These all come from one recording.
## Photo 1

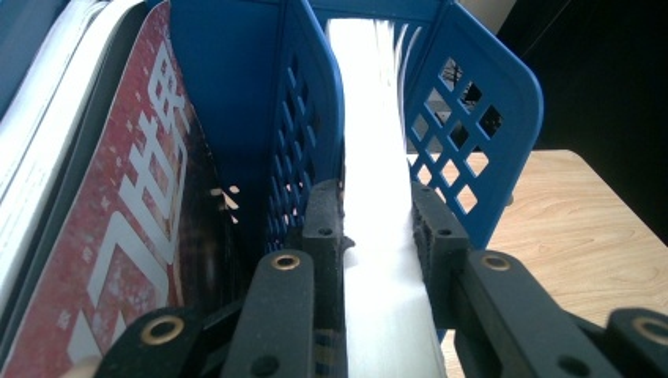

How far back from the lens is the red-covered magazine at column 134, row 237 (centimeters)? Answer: 9.0 cm.
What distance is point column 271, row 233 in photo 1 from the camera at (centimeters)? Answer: 22.7 cm.
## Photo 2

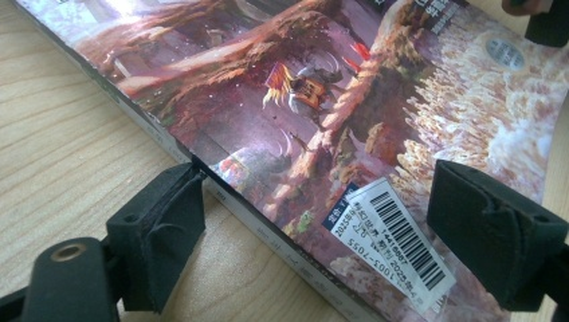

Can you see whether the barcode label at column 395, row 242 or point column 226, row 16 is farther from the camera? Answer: Point column 226, row 16.
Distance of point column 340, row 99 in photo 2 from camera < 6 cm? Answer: Nope.
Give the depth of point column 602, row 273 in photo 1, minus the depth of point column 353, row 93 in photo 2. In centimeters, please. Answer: 34.5 cm.
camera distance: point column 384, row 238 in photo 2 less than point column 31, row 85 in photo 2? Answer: Yep.
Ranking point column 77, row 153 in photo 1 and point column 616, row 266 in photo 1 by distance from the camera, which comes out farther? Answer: Point column 616, row 266 in photo 1.
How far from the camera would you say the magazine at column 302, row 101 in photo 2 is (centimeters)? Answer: 10.1 cm.
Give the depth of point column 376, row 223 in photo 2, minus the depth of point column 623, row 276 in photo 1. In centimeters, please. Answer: -37.2 cm.
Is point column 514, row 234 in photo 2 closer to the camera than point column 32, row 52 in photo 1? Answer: Yep.
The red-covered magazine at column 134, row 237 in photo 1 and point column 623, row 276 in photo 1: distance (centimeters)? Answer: 58.8 cm.
